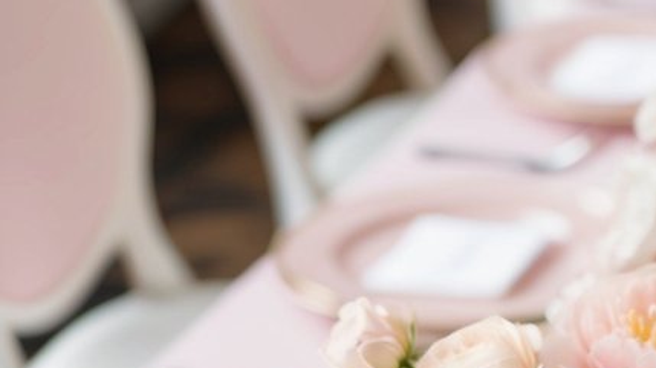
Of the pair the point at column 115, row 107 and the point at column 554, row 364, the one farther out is the point at column 115, row 107.
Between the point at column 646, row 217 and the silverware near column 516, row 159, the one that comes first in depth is the point at column 646, row 217.
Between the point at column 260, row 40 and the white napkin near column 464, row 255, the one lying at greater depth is the point at column 260, row 40.
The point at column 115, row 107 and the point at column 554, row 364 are 1.23 m apart.
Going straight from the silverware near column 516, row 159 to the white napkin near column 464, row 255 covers 0.22 m.
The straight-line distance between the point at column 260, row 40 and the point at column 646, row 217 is 1.26 m.
